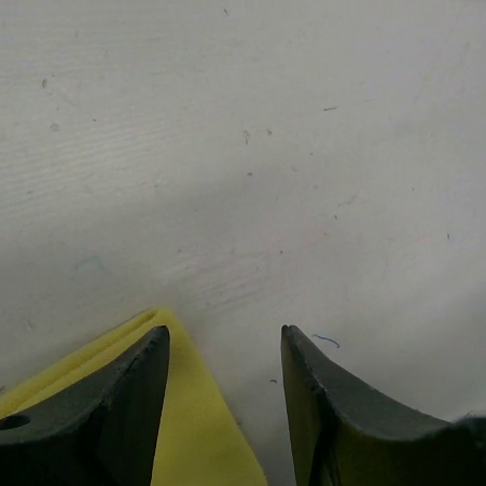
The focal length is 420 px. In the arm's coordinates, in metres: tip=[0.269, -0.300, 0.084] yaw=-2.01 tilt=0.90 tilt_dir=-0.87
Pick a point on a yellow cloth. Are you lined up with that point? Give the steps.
Yellow cloth: at (207, 471)
Where the gripper would land if lowered straight down: (163, 303)
Gap right in the image ~ 0.019 m
Gap up in the image ~ -0.087 m
Image right, in the arm's axes = (cos(yaw), sin(yaw)) = (cos(-2.01), sin(-2.01)) = (-0.425, -0.905)
Image up, in the arm's axes = (-sin(yaw), cos(yaw)) = (0.905, -0.425)
Move = gap right * image right + gap up * image up = 0.019 * (-0.425, -0.905) + (-0.087) * (0.905, -0.425) = (-0.087, 0.020) m
Target = tip + move = (0.269, -0.300) + (-0.087, 0.020) = (0.182, -0.280) m
Length of the move = sqrt((-0.087)**2 + 0.020**2) = 0.089 m
Lined up (within 0.02 m)? 0.089 >= 0.02, so no
